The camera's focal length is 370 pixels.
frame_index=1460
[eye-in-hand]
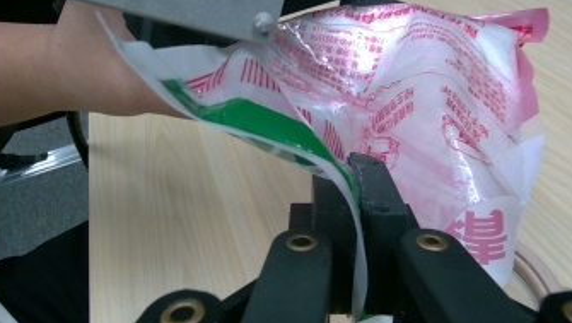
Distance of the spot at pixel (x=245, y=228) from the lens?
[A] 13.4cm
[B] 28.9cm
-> B
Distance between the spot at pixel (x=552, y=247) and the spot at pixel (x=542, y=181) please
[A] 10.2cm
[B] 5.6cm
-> B
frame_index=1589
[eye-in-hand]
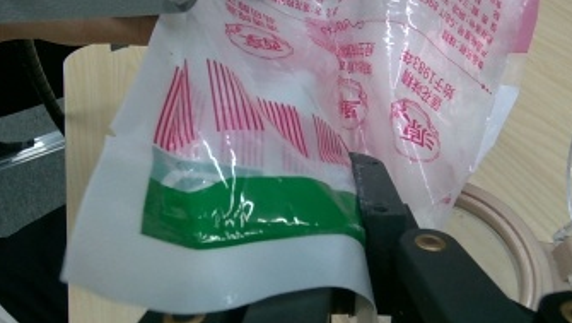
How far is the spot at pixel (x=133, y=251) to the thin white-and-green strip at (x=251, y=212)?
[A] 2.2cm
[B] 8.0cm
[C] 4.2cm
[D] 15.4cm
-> A
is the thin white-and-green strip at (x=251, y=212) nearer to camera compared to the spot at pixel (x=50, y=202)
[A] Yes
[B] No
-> A
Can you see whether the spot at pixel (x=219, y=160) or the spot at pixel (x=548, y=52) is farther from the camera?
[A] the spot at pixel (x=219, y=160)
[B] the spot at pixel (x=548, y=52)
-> B
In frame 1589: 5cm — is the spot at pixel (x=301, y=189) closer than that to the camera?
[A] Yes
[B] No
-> B
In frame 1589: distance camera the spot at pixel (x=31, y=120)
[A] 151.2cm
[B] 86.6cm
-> A
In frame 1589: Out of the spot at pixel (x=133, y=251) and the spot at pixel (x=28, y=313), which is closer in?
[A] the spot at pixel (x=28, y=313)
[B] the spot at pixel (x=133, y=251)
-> B
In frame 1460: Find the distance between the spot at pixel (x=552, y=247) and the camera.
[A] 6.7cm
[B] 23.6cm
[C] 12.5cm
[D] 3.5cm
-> B
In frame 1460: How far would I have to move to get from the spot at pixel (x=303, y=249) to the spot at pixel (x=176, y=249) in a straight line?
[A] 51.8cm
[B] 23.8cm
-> B
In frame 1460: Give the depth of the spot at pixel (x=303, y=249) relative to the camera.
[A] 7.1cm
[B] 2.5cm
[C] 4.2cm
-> A
